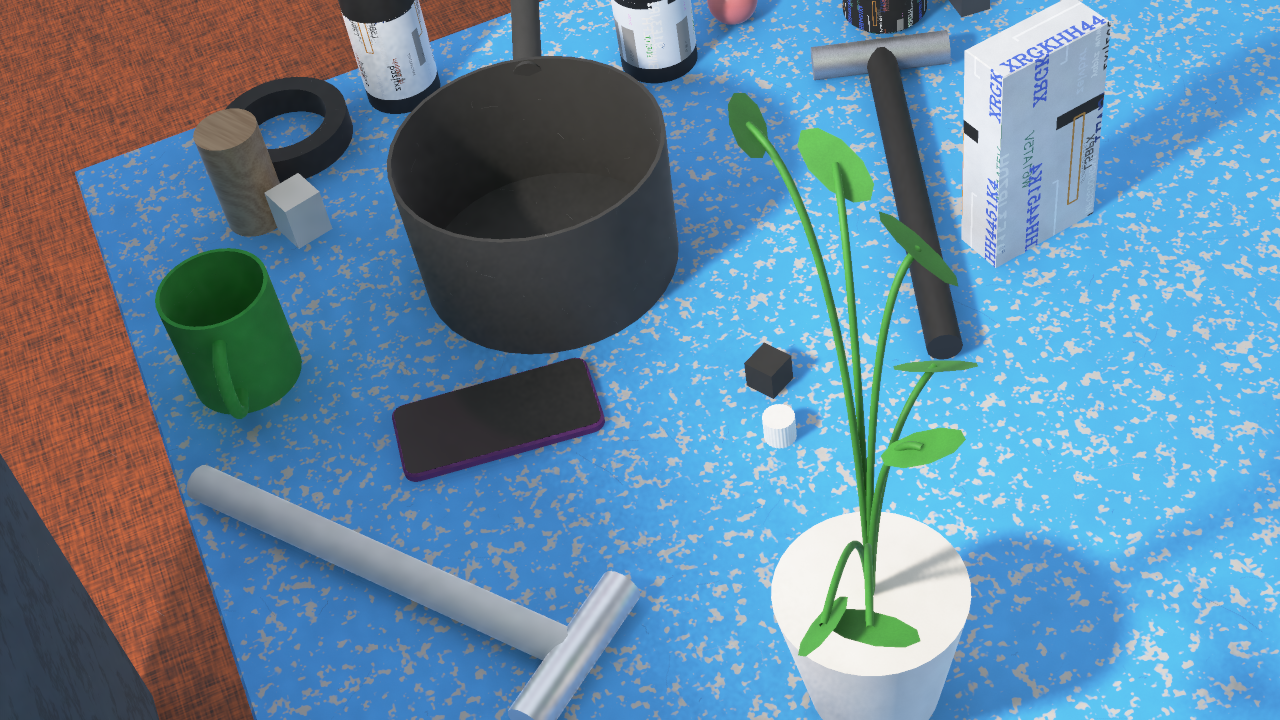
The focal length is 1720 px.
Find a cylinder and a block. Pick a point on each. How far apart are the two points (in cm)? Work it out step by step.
Cylinder: pixel (238, 169), depth ≈ 131.7 cm
Block: pixel (298, 210), depth ≈ 132.9 cm
Offset in the image plane ≈ 5.3 cm
Depth offset = 132.9 - 131.7 = 1.2 cm
Distance = √(offset in the image plane² + depth offset²) = √(5.3² + 1.2²) = 5.4 cm
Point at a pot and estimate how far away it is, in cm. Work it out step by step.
Position in the image: (535, 180)
Edge pixels: (426, 98), (654, 304)
Span in pixels = √((654 - 426)² + (304 - 98)²) = 307 px
True span ≈ 22.9 cm
Distance = focal length · true span / span in pixels = 1720 · 22.9 / 307 = 128.3 cm
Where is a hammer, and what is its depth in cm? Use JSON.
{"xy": [442, 590], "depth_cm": 108.1}
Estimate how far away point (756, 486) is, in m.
1.14
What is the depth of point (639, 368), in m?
1.22
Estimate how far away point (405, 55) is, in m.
1.41
